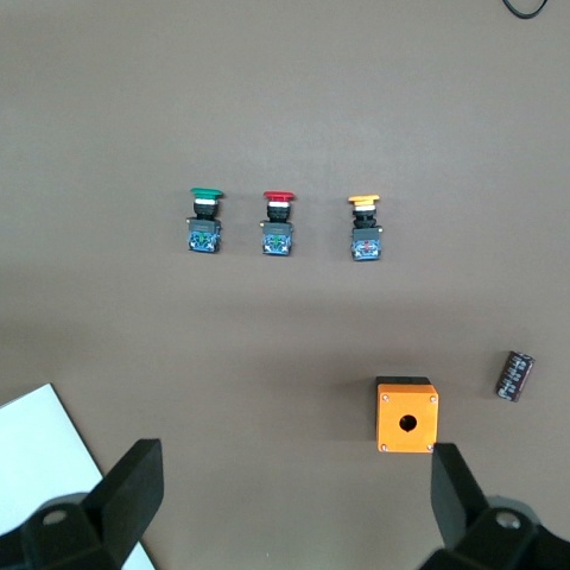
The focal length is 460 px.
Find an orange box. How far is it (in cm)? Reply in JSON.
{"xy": [406, 400], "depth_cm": 56.6}
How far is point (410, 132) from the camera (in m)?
0.58
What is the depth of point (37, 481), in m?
0.54
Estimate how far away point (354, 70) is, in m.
0.57
